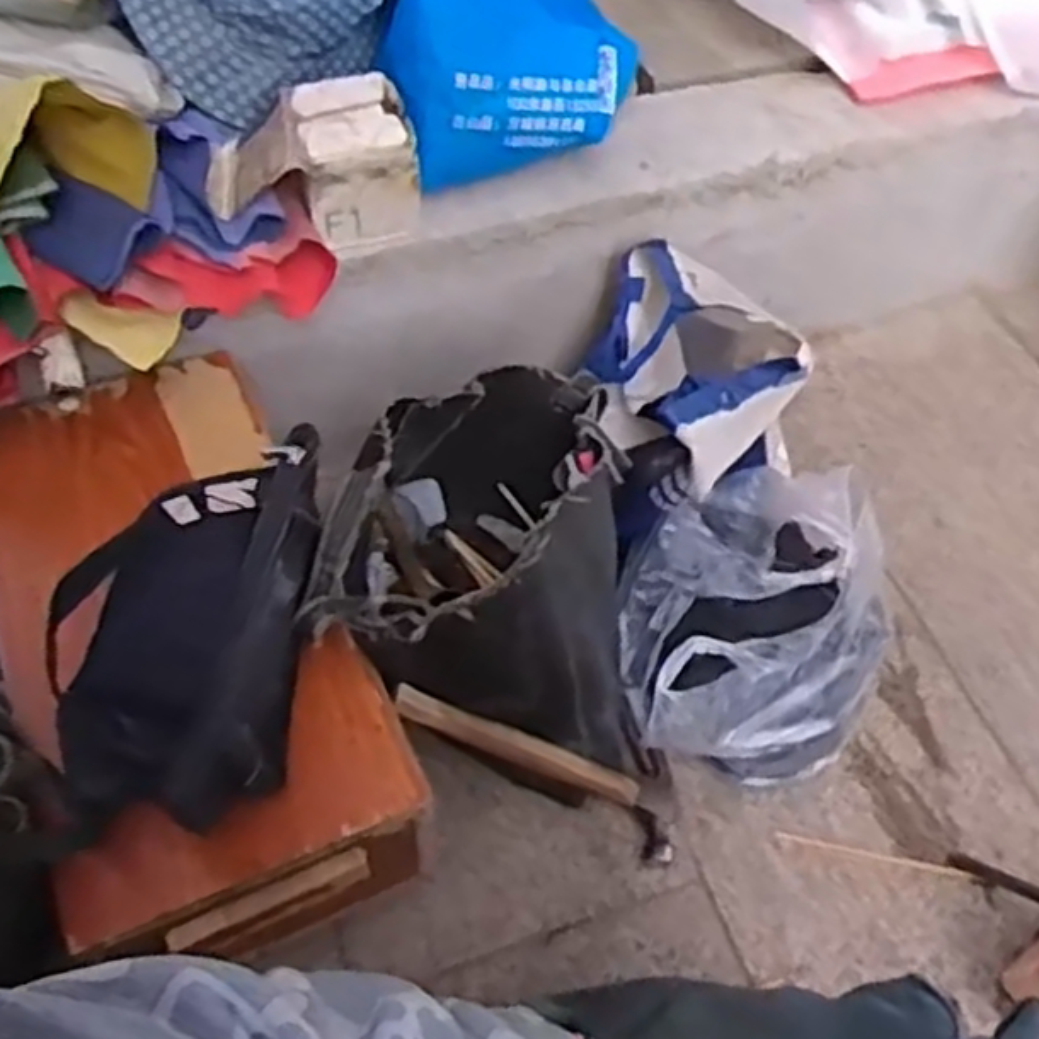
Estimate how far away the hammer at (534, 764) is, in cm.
96.4
